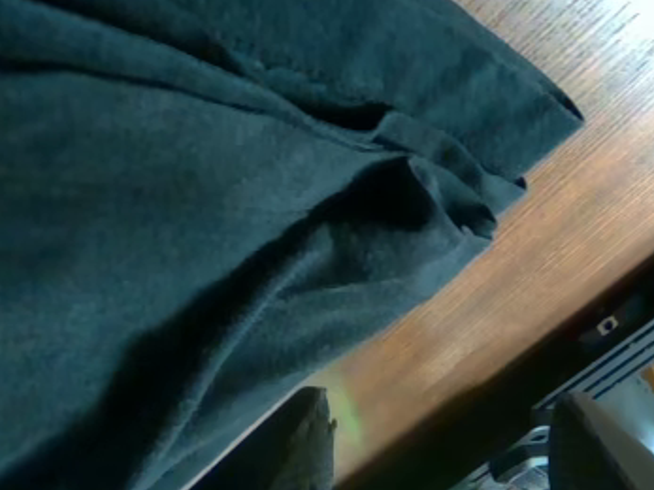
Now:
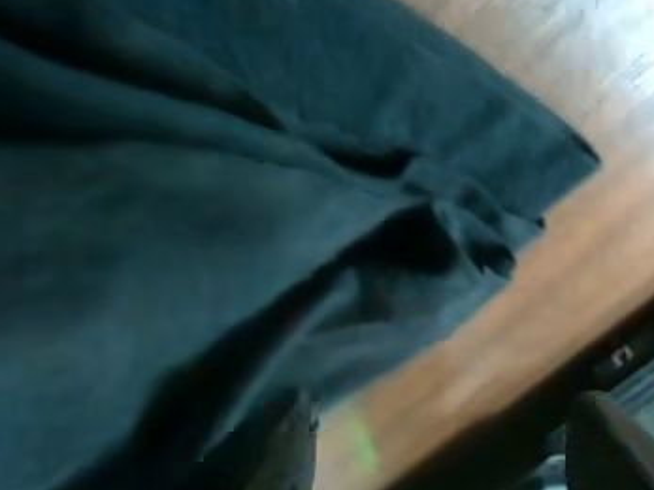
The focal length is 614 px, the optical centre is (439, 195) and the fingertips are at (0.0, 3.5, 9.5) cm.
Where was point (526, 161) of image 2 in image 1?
[505, 116]
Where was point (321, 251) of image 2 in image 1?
[293, 208]
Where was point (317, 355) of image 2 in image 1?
[291, 319]
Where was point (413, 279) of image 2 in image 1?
[389, 238]
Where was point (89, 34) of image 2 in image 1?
out of view
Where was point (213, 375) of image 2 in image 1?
[183, 342]
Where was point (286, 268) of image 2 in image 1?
[256, 225]
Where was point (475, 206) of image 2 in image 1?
[453, 164]
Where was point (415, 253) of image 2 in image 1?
[391, 210]
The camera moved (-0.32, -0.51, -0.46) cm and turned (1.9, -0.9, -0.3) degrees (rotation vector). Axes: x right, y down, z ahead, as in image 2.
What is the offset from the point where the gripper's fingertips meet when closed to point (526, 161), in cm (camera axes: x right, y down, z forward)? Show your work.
In image 1: (505, 116)
Lens distortion: small
Without the rotation = (505, 116) rotated by (-1.9, 0.9, 0.3) degrees = (515, 137)
Shift in y = 137 - 161 = -24 px
Pixels from centre = 137 - 195 = -58 px
Depth = (focal length * move down - pixels from centre * move ahead) / shift = (614 * (-0.51) - (-58) * (-0.46)) / (-24) = (-313.14 - 26.68) / (-24) = -339.82 / (-24) = 14.2 cm
Right of the camera = (x - centre x) * depth / focal length = (526 - 439) * 14.2 / 614 = 2.0 cm
Down from the camera = (y - centre y) * depth / focal length = (161 - 195) * 14.2 / 614 = -0.8 cm
From the fingertips = (right, down, depth) - fingertips = (2.0, -0.8, 14.2) - (0.0, 3.5, 9.5) = (2.0, -4.3, 4.7) cm
Between the fingers? no
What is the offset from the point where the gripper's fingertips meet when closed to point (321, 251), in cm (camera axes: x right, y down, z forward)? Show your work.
In image 1: (293, 208)
Lens distortion: small
Without the rotation = (293, 208) rotated by (-1.9, 0.9, 0.3) degrees = (303, 228)
Shift in y = 228 - 251 = -23 px
Pixels from centre = 228 - 195 = 33 px
Depth = (focal length * move down - pixels from centre * move ahead) / shift = (614 * (-0.51) - 33 * (-0.46)) / (-23) = (-313.14 - (-15.18)) / (-23) = -297.96 / (-23) = 13.0 cm
Right of the camera = (x - centre x) * depth / focal length = (321 - 439) * 13.0 / 614 = -2.5 cm
Down from the camera = (y - centre y) * depth / focal length = (251 - 195) * 13.0 / 614 = 1.2 cm
From the fingertips = (right, down, depth) - fingertips = (-2.5, 1.2, 13.0) - (0.0, 3.5, 9.5) = (-2.5, -2.3, 3.5) cm
Between the fingers? no
